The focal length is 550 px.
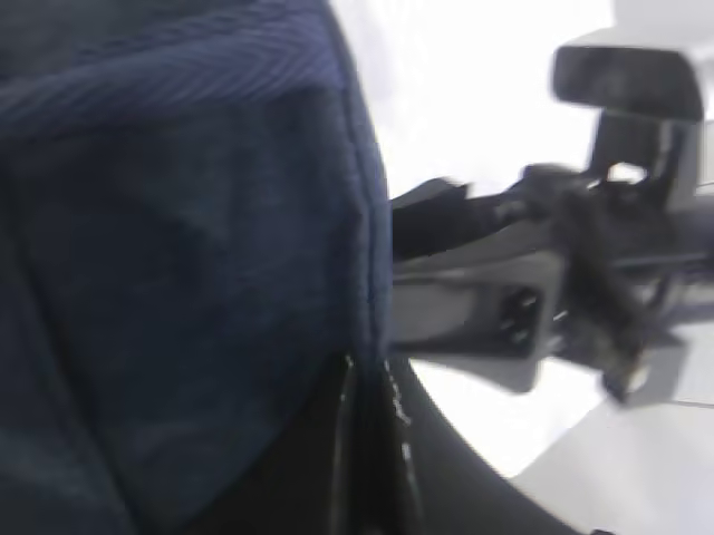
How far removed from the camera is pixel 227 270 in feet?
0.378

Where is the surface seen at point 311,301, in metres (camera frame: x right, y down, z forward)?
(-0.010, 0.011, 0.118)

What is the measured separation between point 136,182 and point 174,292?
0.024 meters

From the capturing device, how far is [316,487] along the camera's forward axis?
0.076 metres

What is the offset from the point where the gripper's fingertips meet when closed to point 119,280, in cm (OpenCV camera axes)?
(-5.0, -2.6, -0.9)

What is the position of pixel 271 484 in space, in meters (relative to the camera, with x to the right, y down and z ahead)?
(-0.012, 0.032, 0.076)

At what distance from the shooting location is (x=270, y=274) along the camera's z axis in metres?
0.117

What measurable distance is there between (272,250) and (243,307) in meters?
0.014

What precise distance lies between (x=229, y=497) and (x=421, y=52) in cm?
29.2

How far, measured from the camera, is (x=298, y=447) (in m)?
0.086

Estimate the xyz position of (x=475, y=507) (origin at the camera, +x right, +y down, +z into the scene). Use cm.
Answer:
(1.5, 3.3, 7.0)

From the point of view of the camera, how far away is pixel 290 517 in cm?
6.8

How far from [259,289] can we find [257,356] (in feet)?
0.050

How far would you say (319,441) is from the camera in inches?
3.47

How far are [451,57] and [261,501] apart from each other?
0.313 m

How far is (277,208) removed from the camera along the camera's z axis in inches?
4.51

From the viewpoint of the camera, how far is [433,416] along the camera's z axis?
0.314 ft

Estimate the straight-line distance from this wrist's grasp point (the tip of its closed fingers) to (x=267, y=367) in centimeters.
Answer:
2.3

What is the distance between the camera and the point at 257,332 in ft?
0.392
